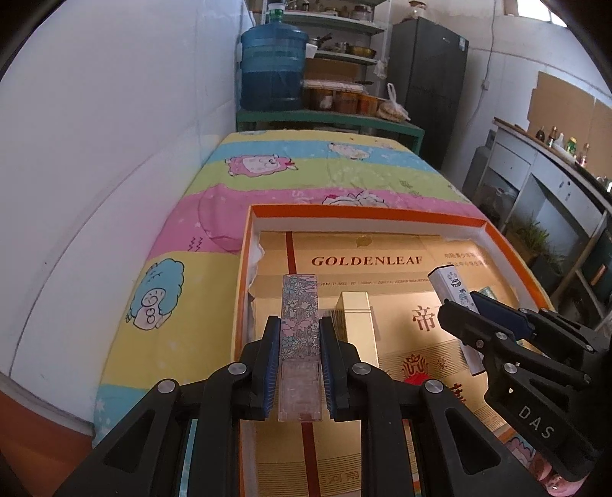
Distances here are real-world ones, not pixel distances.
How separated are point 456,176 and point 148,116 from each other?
2.40 metres

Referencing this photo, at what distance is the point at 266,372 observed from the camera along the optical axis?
0.257 feet

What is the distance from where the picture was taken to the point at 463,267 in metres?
0.21

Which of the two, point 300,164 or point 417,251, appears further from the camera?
point 300,164

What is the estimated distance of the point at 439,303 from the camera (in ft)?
0.57

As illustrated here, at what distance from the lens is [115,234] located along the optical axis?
0.15m

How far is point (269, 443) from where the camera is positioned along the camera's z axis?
102 millimetres

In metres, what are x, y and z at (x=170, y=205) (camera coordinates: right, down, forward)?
(-0.169, -0.072, 0.266)

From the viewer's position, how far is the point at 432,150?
69.26 inches

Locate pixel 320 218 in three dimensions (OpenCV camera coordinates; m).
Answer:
(0.018, -0.041, 0.224)

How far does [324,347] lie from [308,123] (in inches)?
40.57

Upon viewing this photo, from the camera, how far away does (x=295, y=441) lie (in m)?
0.10

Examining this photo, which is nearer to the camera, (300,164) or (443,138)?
(300,164)

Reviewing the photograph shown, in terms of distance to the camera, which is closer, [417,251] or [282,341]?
[282,341]

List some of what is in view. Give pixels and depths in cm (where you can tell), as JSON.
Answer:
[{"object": "white wall", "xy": [115, 153], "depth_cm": 13.7}, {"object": "gold box", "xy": [358, 321], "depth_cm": 13.9}, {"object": "cartoon-print quilt", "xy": [306, 172], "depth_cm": 35.2}, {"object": "blue water jug", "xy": [272, 69]}, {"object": "dark fridge", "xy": [428, 84], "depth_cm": 131.1}, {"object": "orange-rimmed tray", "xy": [367, 211], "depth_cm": 22.4}]

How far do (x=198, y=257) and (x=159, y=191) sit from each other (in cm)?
11.1

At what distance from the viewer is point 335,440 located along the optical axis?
10.5 cm

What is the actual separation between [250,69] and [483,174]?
141.7cm
